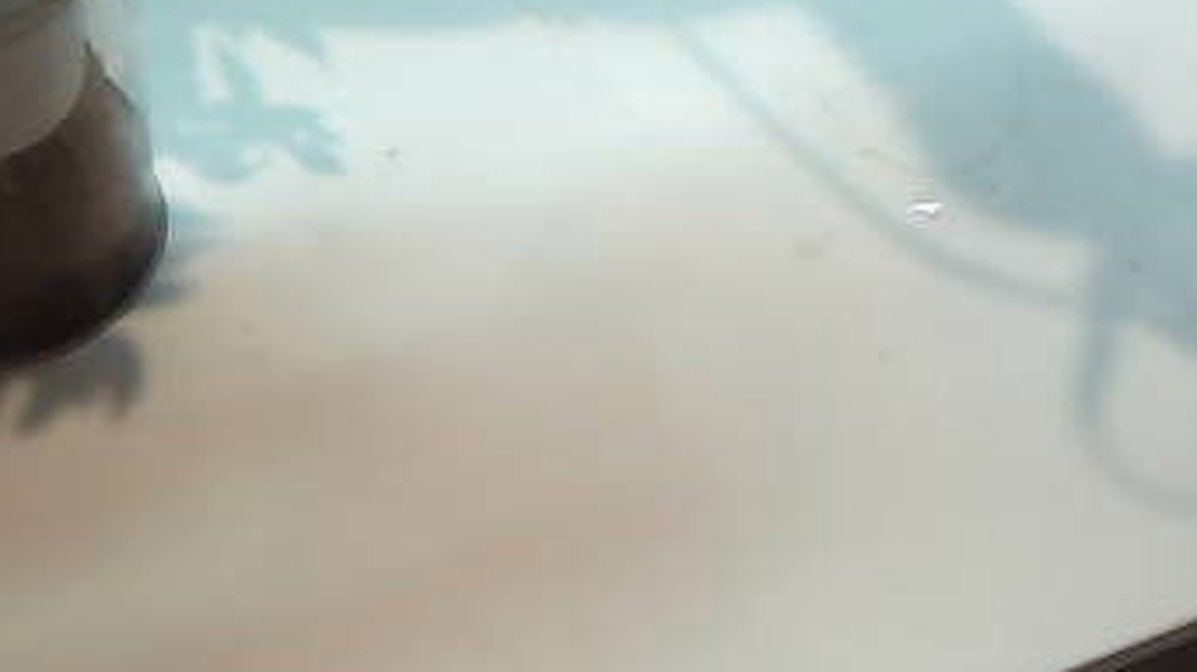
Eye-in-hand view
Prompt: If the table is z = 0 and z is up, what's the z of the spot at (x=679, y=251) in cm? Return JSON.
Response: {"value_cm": 0.0}

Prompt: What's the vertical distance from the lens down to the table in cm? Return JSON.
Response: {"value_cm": 39.6}

